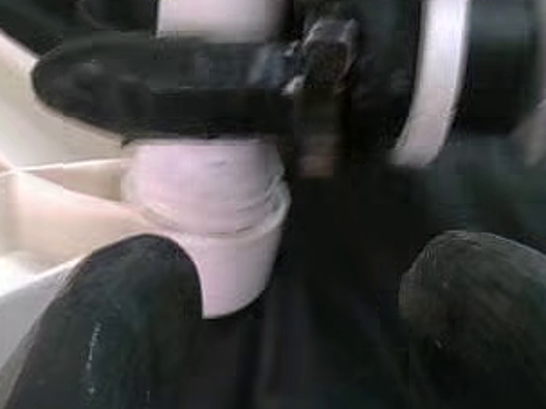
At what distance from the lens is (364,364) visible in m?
0.209

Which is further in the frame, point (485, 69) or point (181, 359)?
point (485, 69)

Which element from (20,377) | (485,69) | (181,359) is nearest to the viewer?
(20,377)

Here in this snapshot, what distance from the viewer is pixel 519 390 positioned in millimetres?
70

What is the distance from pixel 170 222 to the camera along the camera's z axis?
0.197 metres

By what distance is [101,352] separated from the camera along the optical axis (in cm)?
6.7

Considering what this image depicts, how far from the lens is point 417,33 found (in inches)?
6.89

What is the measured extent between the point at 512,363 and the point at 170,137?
125 mm

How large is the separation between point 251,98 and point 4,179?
73 millimetres

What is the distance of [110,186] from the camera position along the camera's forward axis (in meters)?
0.208

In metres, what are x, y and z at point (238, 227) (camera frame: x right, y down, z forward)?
(-0.009, 0.007, 0.201)

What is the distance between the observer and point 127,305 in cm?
7.6

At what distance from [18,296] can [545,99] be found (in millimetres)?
140

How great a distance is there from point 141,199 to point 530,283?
0.138 m

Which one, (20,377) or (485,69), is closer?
(20,377)

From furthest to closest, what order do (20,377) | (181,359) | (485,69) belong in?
(485,69), (181,359), (20,377)

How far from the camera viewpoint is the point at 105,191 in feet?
0.682

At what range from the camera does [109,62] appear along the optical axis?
17.2 cm

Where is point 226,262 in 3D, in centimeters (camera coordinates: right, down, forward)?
(-1.3, 1.6, 20.4)

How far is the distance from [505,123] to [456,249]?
0.114 m

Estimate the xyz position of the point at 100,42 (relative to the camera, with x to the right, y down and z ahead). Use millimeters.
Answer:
(-41, -39, 175)
